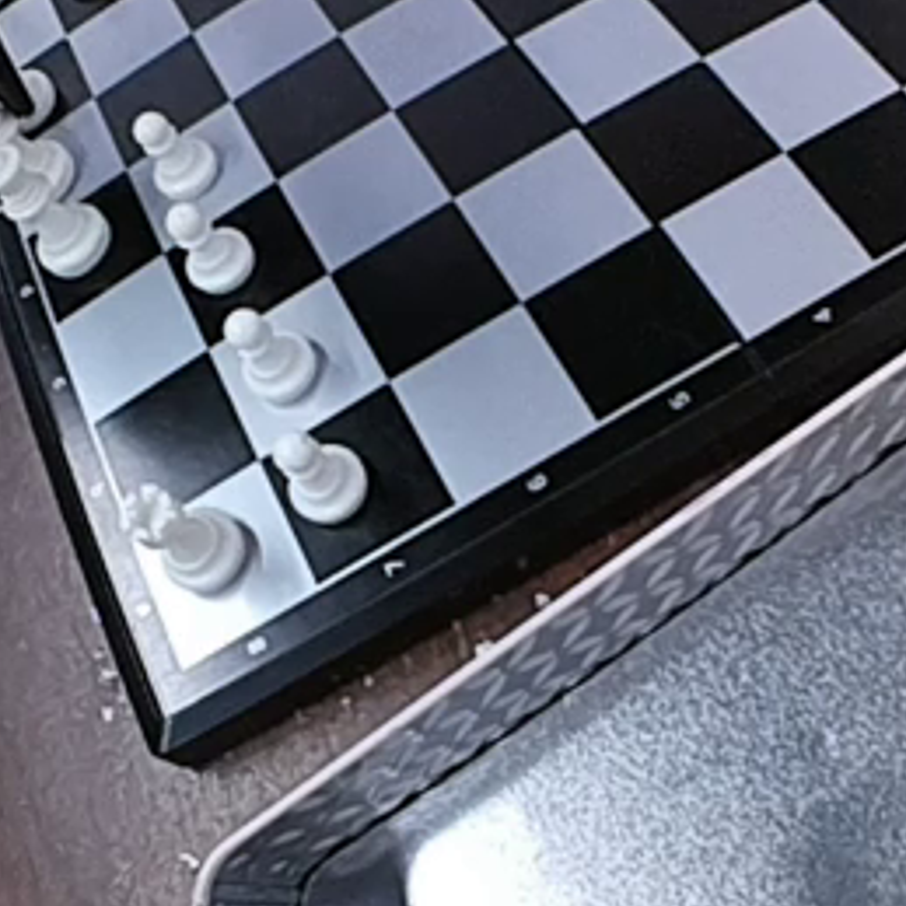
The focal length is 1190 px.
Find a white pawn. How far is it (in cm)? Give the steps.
Pixel: (218, 260)
Edges: (169, 232), (245, 276)
Span in the image = √((245 - 169)² + (276 - 232)²) = 88 px
True span ≈ 2.0 cm
Depth = focal length × true span / span in the image = 1190 × 2.0 / 88 = 27.0 cm
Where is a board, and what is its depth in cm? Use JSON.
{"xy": [631, 78], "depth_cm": 24.2}
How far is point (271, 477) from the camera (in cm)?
24.3
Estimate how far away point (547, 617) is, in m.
0.182
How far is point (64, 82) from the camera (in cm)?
30.1
